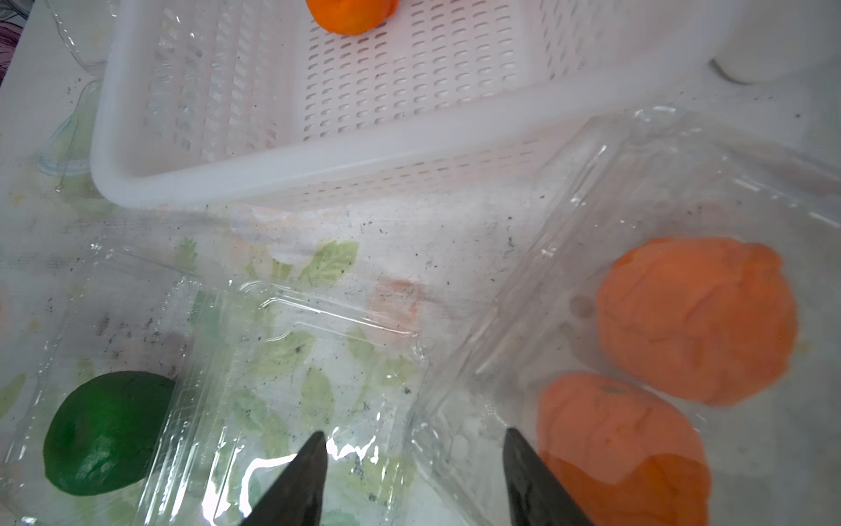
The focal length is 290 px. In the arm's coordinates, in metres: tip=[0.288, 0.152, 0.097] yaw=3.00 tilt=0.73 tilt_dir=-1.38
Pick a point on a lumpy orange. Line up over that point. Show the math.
Lumpy orange: at (696, 307)
Where the gripper would land: (455, 397)
Offset right in the picture ≈ 0.097 m
Offset up in the picture ≈ 0.042 m
Picture right, in the arm's axes = (cos(yaw), sin(yaw)) = (cos(3.00), sin(3.00)) = (-0.990, 0.141)
Picture up, in the arm's axes = (-sin(yaw), cos(yaw)) = (-0.141, -0.990)
Move = offset right * picture right + offset up * picture up = 0.097 * (-0.990, 0.141) + 0.042 * (-0.141, -0.990) = (-0.102, -0.028) m
Goal = tip + move = (0.288, 0.152) + (-0.102, -0.028) = (0.186, 0.124) m
Distance to move = sqrt((-0.102)^2 + (-0.028)^2) = 0.106 m
Already lined up (within 0.02 m)? 0.106 >= 0.02, so no
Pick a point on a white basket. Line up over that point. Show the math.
White basket: at (249, 106)
Where the gripper would land: (455, 397)
Offset right in the picture ≈ -0.141 m
Offset up in the picture ≈ 0.187 m
Picture right, in the arm's axes = (cos(yaw), sin(yaw)) = (cos(3.00), sin(3.00)) = (-0.990, 0.141)
Picture up, in the arm's axes = (-sin(yaw), cos(yaw)) = (-0.141, -0.990)
Move = offset right * picture right + offset up * picture up = -0.141 * (-0.990, 0.141) + 0.187 * (-0.141, -0.990) = (0.113, -0.205) m
Goal = tip + move = (0.288, 0.152) + (0.113, -0.205) = (0.401, -0.053) m
Distance to move = sqrt(0.113^2 + (-0.205)^2) = 0.234 m
Already lined up (within 0.02 m)? 0.234 >= 0.02, so no
